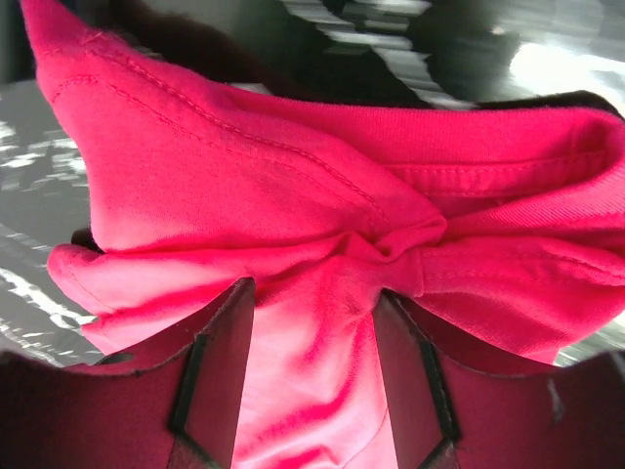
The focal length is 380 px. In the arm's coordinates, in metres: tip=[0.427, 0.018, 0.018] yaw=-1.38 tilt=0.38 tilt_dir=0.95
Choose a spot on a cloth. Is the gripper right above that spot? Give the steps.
Cloth: at (484, 214)
Where the gripper would land: (311, 288)
Error right in the picture ≈ 0.055 m
Error up in the picture ≈ 0.040 m
Picture right, in the arm's axes = (cos(yaw), sin(yaw)) = (cos(-1.38), sin(-1.38)) = (0.190, -0.982)
Picture up, in the arm's axes = (-sin(yaw), cos(yaw)) = (0.982, 0.190)
Move = error right × picture right + error up × picture up = 0.055 × (0.190, -0.982) + 0.040 × (0.982, 0.190) = (0.050, -0.046) m
Target = tip + move = (0.427, 0.018) + (0.050, -0.046) = (0.477, -0.028) m
Length of the move = √(0.050² + (-0.046)²) = 0.068 m
Lined up (within 0.02 m)? 0.068 ≥ 0.02, so no
